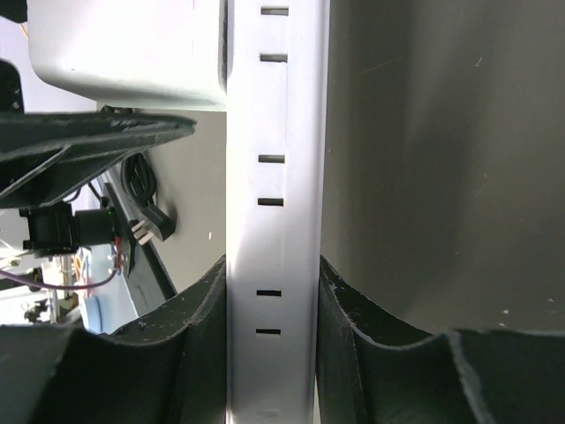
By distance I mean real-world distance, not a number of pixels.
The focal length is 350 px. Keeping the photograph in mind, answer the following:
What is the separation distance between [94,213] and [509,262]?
604 millimetres

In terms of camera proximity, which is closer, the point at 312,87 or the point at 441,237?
the point at 312,87

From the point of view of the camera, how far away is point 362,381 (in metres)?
0.061

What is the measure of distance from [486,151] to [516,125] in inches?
0.48

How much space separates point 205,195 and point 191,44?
228 millimetres

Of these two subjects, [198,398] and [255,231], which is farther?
[255,231]

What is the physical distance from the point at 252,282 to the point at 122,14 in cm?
8.8

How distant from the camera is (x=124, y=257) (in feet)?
1.821

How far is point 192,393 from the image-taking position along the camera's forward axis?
7.3 cm

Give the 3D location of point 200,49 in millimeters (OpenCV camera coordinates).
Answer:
(-23, -47, 98)

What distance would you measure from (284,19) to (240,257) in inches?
2.82

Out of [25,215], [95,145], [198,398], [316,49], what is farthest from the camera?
[25,215]

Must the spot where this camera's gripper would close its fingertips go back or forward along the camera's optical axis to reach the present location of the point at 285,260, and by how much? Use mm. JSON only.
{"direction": "back", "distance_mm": 41}

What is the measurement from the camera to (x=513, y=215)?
119mm

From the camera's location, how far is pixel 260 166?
0.105m

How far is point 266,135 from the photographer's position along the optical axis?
0.104 meters

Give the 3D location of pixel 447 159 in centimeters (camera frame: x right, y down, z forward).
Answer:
(6.5, -2.2, 13.6)

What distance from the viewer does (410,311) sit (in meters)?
0.156

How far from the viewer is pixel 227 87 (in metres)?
0.106

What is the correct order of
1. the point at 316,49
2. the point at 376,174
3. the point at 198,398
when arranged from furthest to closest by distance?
the point at 376,174
the point at 316,49
the point at 198,398

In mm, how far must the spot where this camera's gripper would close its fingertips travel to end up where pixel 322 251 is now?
57

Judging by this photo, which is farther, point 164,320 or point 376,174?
point 376,174

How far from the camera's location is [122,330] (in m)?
0.074

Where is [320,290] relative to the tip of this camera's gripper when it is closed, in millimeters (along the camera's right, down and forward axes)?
(16, 5, -34)

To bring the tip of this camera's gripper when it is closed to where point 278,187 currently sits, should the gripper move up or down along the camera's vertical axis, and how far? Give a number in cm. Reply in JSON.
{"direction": "up", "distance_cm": 2.8}

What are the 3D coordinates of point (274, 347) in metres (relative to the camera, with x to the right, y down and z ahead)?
(-0.003, 0.042, 0.110)

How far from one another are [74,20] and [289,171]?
76mm
